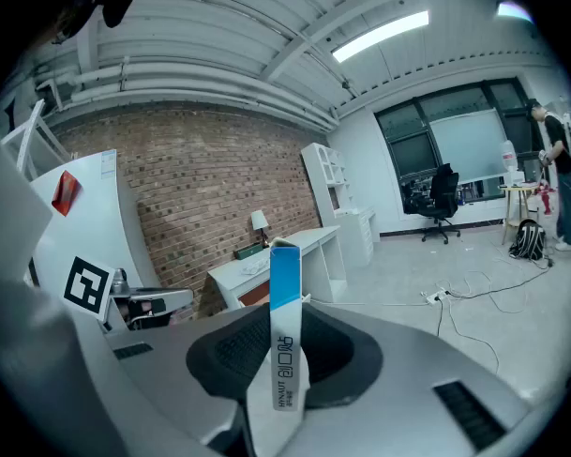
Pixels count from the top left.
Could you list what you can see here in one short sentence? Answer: I can see a slim blue and white box, a white desk with a lamp, a shelf unit, a brick wall, an office chair, a backpack, cables and a person.
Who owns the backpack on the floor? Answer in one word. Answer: Unknown
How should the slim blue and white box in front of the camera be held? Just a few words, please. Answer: Gently, without crushing it.
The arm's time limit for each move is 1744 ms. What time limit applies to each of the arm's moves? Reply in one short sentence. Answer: Each move has a time limit of 1744 ms.
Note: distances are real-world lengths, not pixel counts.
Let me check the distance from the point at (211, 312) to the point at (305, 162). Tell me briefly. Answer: Roughly 2.422 m.
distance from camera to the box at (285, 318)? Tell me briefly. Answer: The camera is 0.094 m from the box at (285, 318).
